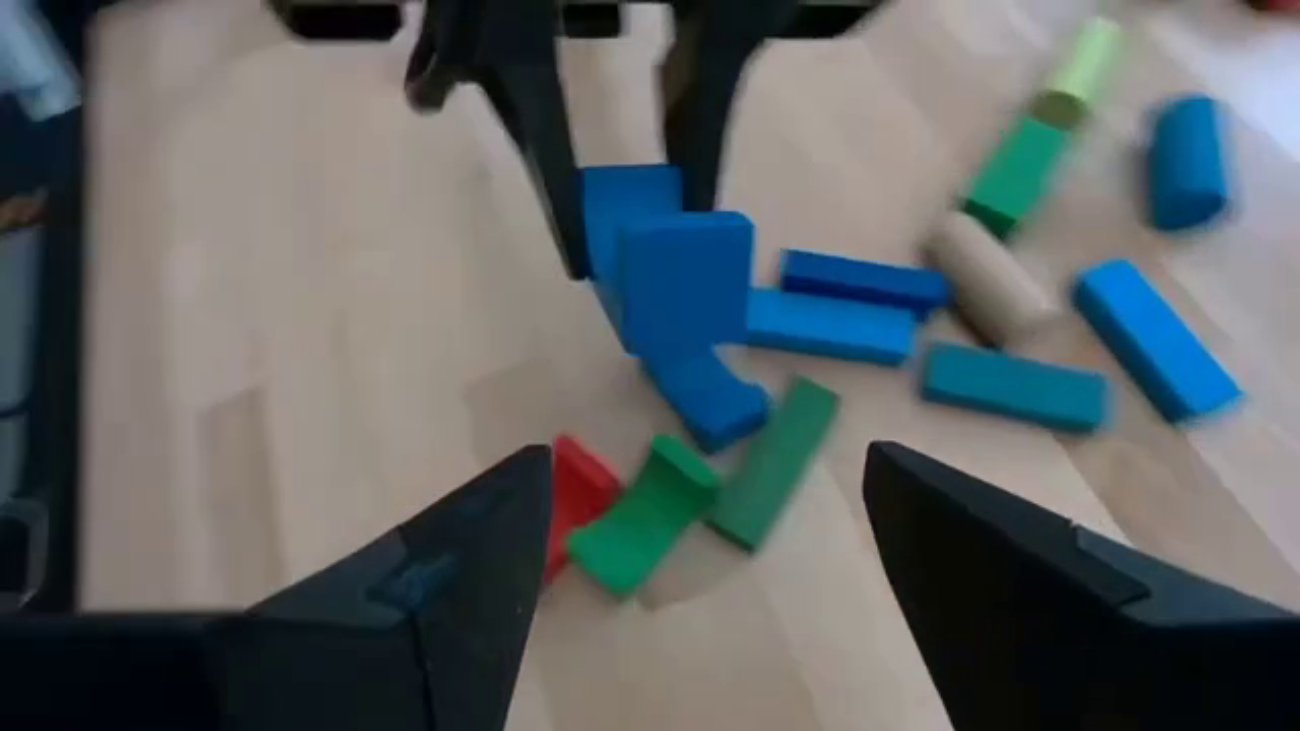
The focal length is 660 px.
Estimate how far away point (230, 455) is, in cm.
31.6
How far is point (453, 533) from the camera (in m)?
0.072
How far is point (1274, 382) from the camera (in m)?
0.279
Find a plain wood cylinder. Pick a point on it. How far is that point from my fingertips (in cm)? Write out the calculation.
Where the fingertips would meet: at (710, 473), depth ≈ 10.9 cm
Plain wood cylinder: at (984, 275), depth ≈ 28.9 cm
Forward = object depth − fingertip depth = 28.9 − 10.9 = 18.0 cm
Right of the fingertips ≈ 13.8 cm
Down from the fingertips ≈ -5.6 cm
Total distance = √(forward² + right² + down²) = √(18.0² + 13.8² + (-5.6)²) = 23.4 cm
